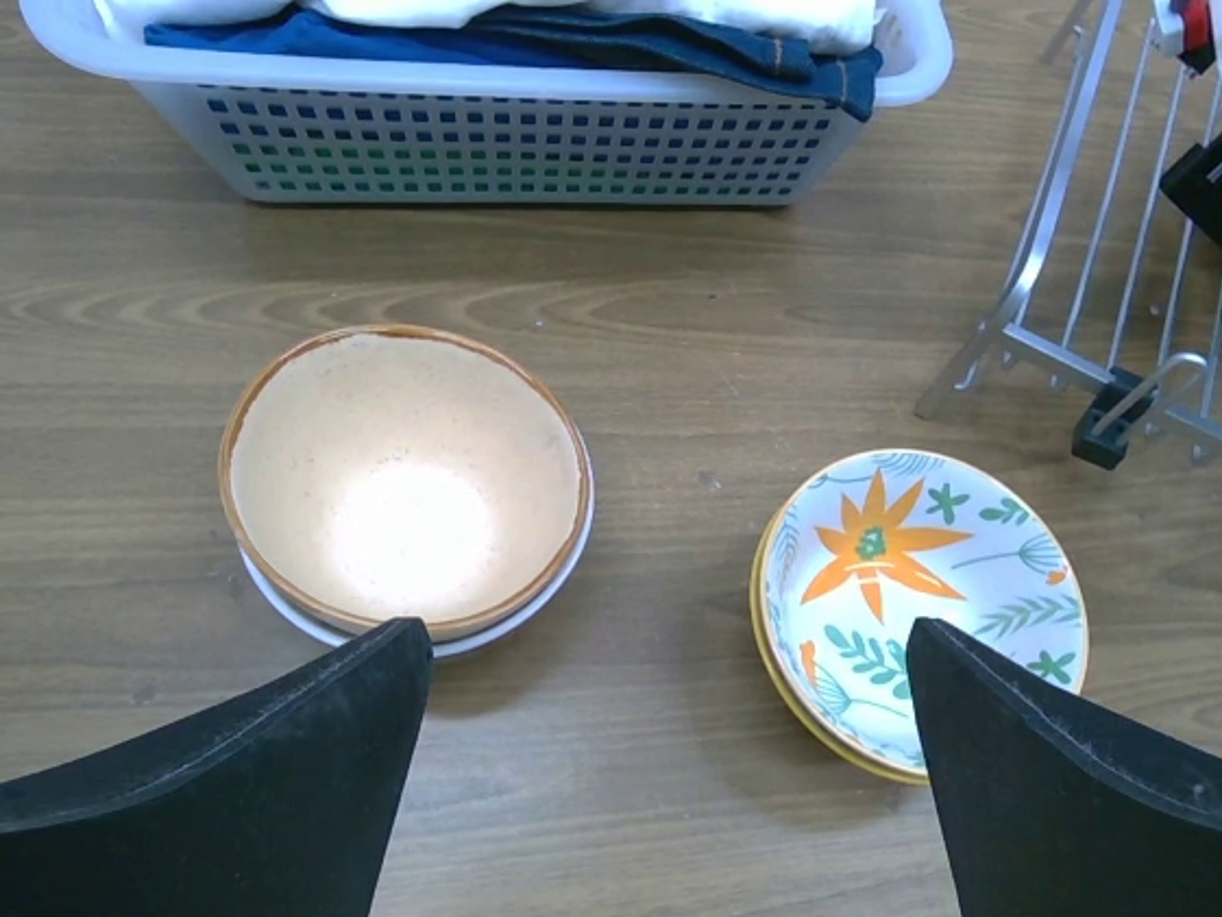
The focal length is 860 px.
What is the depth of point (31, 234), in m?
0.37
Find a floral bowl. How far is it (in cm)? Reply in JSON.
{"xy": [894, 539], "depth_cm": 34.5}
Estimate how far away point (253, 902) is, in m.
0.09
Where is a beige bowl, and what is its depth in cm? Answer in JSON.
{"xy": [404, 478], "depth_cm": 31.9}
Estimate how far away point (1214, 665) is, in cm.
38.2
